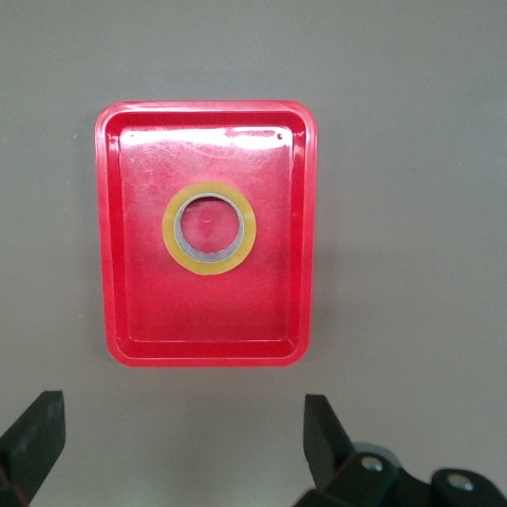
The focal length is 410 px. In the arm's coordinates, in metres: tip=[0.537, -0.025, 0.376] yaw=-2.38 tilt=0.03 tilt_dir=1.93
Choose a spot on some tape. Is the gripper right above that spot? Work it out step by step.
Tape: at (202, 263)
Spot straight below the gripper: (207, 264)
Gap right in the picture ≈ -0.006 m
Gap up in the picture ≈ 0.002 m
Picture right, in the arm's axes = (cos(yaw), sin(yaw)) = (cos(-2.38), sin(-2.38)) = (-0.724, -0.690)
Picture up, in the arm's axes = (-sin(yaw), cos(yaw)) = (0.690, -0.724)
Move = gap right × picture right + gap up × picture up = -0.006 × (-0.724, -0.690) + 0.002 × (0.690, -0.724) = (0.006, 0.003) m
New position = tip + move = (0.537, -0.025) + (0.006, 0.003) = (0.543, -0.022) m
Length of the move = √(0.006² + 0.003²) = 0.007 m
Lined up (within 0.02 m)? 0.007 < 0.02, so yes
